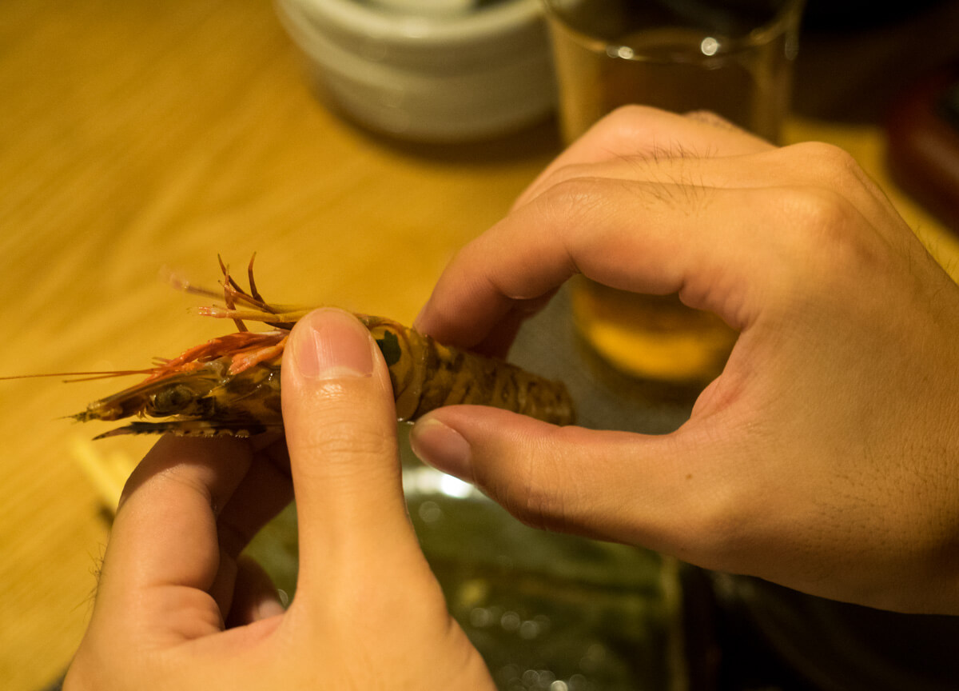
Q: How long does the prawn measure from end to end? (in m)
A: I make the prawn about 0.088 m.
